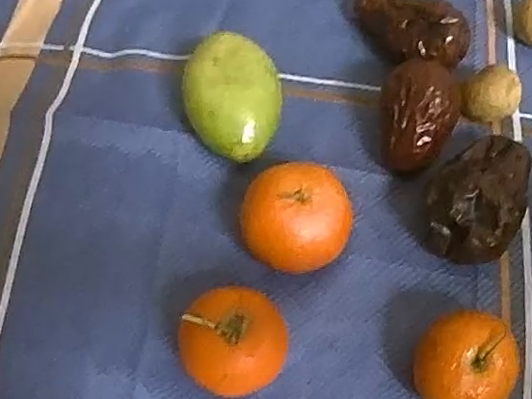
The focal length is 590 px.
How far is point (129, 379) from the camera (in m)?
0.20
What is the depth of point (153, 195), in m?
0.23
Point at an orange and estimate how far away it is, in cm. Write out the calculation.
Location: (294, 218)
Opposite edges: (239, 218), (352, 218)
Span in the image = 352 - 239 = 113 px
Actual span ≈ 3.8 cm
Depth = focal length · actual span / span in the image = 590 · 3.8 / 113 = 19.8 cm
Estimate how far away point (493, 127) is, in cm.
23.3
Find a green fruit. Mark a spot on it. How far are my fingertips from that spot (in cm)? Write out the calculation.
Where the fingertips would meet: pixel (256, 381), depth ≈ 13.1 cm
Green fruit: pixel (229, 74), depth ≈ 21.1 cm
Forward = object depth - fingertip depth = 21.1 - 13.1 = 8.0 cm
Right of the fingertips ≈ -1.0 cm
Down from the fingertips ≈ -9.1 cm
Distance = √(forward² + right² + down²) = √(8.0² + (-1.0)² + (-9.1)²) = 12.2 cm
